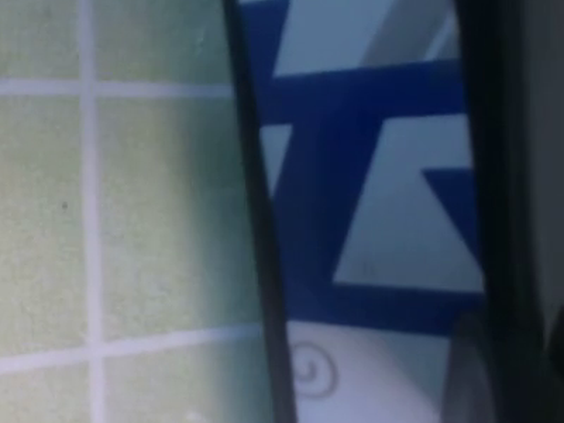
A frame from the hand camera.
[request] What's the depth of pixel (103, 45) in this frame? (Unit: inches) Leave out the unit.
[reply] 6.3
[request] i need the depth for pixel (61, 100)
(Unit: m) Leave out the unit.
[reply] 0.154
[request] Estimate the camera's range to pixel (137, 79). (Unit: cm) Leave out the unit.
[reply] 16.3
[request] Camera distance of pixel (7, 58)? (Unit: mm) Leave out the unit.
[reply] 149
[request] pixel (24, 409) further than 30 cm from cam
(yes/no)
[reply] no
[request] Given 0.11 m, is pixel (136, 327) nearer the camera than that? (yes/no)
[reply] no
